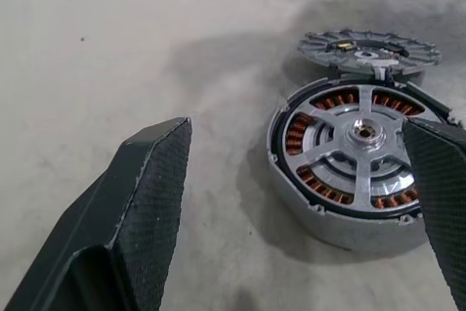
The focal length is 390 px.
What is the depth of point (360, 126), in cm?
18.1
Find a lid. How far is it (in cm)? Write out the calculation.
Position in the image: (374, 53)
Edge pixels: (298, 48), (440, 60)
Apparent size = √((440 − 298)² + (60 − 48)²) = 143 px
Physical size ≈ 8.7 cm
Depth = focal length × physical size ÷ apparent size = 390 × 8.7 ÷ 143 = 23.7 cm
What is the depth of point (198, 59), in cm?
29.2
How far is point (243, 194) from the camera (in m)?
0.196
